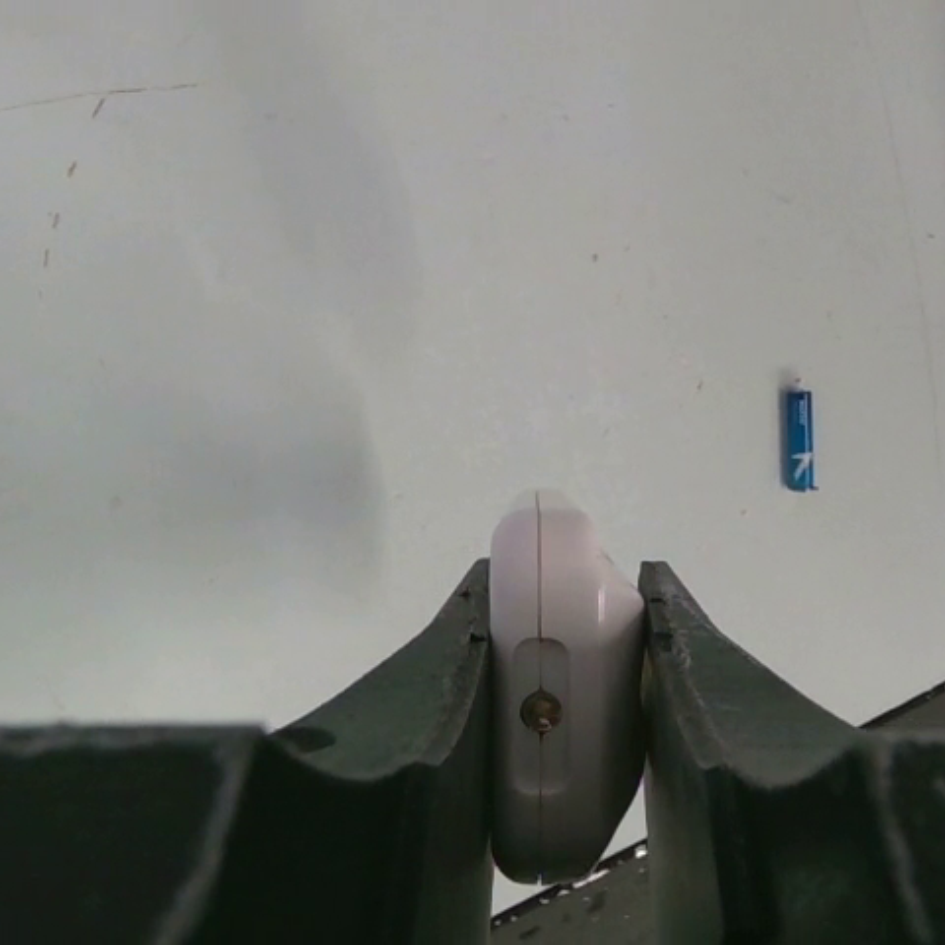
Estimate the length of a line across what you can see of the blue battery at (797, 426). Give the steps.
True span ≈ 4.5 cm
Edge pixels: (797, 384), (799, 491)
Apparent span = √((799 − 797)² + (491 − 384)²) = 107 px
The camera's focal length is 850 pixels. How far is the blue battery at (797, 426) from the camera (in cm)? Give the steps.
Distance from the camera = focal length × true span / apparent span = 850 × 4.5 / 107 = 35.7 cm
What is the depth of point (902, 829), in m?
0.04
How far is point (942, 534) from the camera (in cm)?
40.8
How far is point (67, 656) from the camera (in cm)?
25.4
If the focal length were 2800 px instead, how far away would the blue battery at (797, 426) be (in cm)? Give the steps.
Distance from the camera = focal length × true span / apparent span = 2800 × 4.5 / 107 = 117.8 cm
